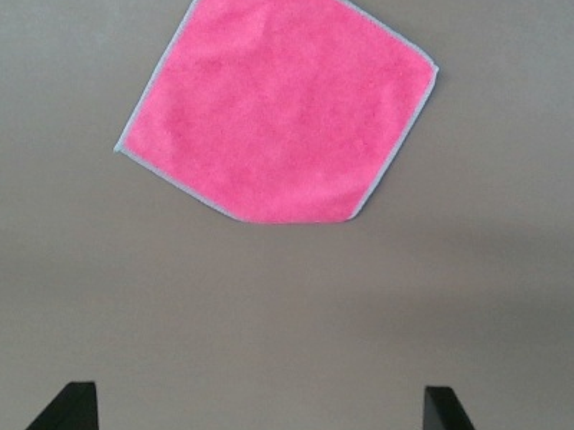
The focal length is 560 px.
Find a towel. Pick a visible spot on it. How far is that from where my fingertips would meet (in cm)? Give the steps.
Where the fingertips would meet: at (265, 397), depth ≈ 16.4 cm
Towel: at (280, 103), depth ≈ 54.2 cm
Forward = object depth − fingertip depth = 54.2 − 16.4 = 37.8 cm
Right of the fingertips ≈ -1.0 cm
Down from the fingertips ≈ -14.9 cm
Distance = √(forward² + right² + down²) = √(37.8² + (-1.0)² + (-14.9)²) = 40.6 cm
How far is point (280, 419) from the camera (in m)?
0.603
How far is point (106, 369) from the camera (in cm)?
59.5
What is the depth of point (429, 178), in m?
0.555
